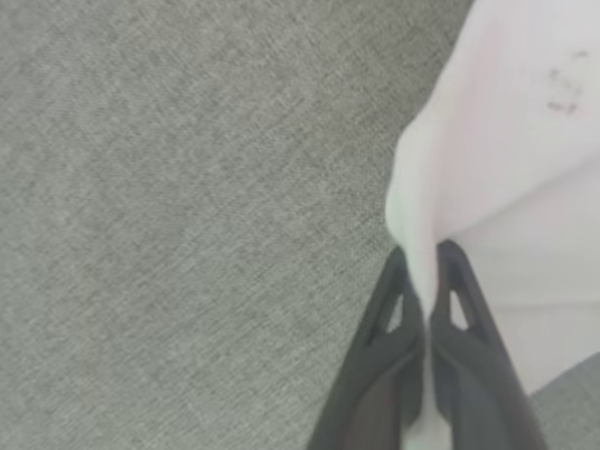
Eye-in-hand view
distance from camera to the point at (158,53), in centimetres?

From where the picture was taken, the point at (158,53) is about 15.3 cm away.

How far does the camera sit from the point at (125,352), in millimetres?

The depth of the point at (125,352) is 172 mm.

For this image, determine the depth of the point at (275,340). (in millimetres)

The depth of the point at (275,340) is 155 mm.

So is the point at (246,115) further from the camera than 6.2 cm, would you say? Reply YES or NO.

YES

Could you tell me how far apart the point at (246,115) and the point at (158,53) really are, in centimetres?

The point at (246,115) and the point at (158,53) are 2.8 cm apart.

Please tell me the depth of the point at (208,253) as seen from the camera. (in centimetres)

The point at (208,253) lies at roughly 15.7 cm from the camera.

